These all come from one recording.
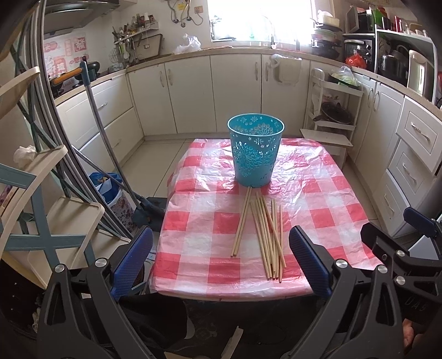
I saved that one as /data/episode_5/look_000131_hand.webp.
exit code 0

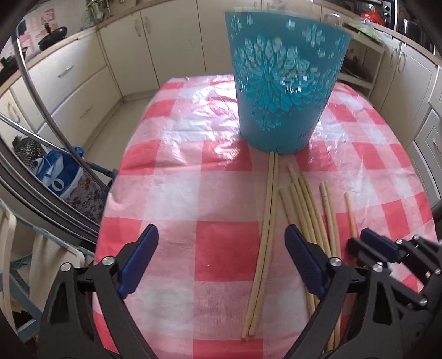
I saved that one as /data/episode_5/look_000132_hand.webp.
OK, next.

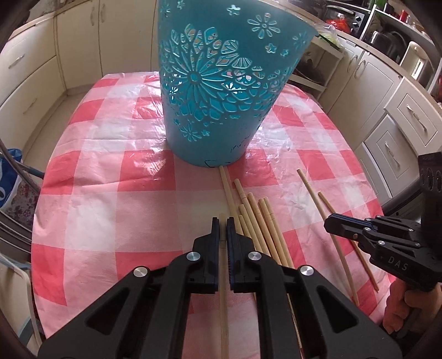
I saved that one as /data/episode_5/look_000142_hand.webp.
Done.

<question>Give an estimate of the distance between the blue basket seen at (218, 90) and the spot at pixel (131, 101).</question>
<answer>184 mm</answer>
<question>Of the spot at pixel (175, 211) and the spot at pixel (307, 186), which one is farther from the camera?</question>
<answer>the spot at pixel (307, 186)</answer>
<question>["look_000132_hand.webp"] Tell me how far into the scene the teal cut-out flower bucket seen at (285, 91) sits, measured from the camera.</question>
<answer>125 mm</answer>
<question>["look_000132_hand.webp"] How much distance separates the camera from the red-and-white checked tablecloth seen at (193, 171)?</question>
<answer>188 mm</answer>
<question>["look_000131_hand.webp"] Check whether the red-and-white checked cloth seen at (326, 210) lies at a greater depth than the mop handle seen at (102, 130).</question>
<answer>no</answer>
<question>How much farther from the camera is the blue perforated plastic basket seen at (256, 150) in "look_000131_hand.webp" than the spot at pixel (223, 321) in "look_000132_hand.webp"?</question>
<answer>253 mm</answer>
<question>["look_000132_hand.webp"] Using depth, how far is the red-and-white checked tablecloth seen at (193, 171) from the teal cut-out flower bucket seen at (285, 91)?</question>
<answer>125 mm</answer>
